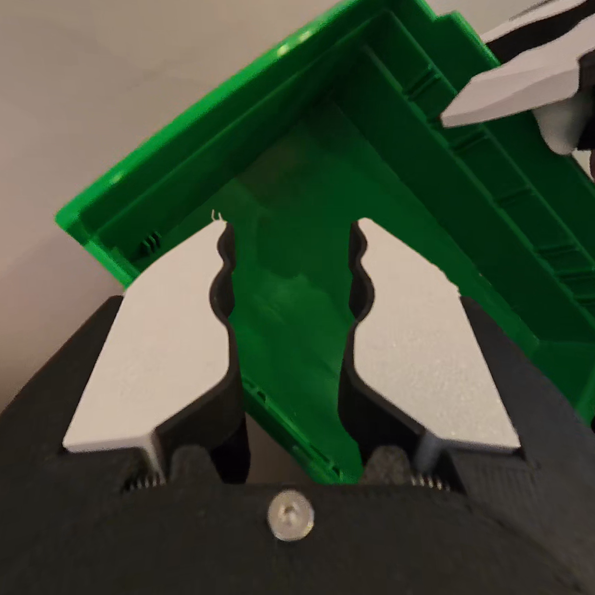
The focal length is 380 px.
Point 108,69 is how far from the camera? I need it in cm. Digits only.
21.4

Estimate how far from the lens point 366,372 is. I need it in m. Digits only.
0.075

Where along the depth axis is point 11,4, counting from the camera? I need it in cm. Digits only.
19.7

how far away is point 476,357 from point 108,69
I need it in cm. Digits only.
25.5

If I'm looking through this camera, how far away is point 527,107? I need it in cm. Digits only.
16.2

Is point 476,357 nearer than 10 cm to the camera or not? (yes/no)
Yes.

